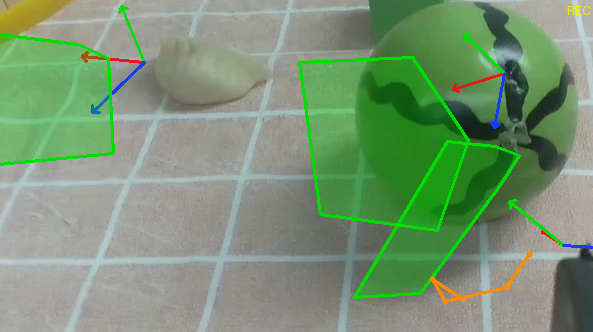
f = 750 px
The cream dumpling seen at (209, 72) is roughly 3 centimetres across.
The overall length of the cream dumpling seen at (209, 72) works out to 5 centimetres.
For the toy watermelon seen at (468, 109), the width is 7 centimetres.
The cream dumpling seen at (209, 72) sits 34 centimetres from the camera.
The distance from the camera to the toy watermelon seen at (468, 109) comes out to 23 centimetres.
